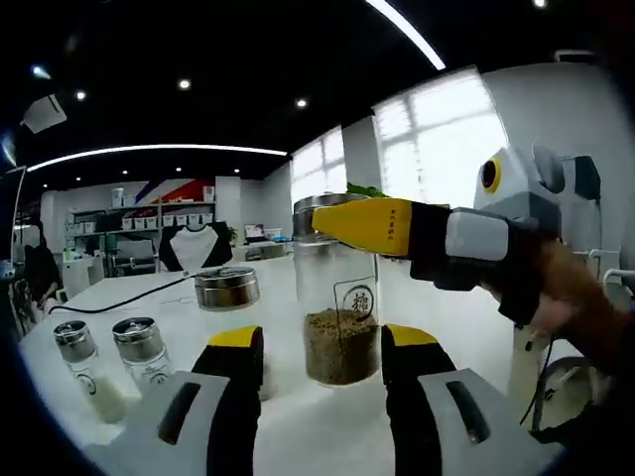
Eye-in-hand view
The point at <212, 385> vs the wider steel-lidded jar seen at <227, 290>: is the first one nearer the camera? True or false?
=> true
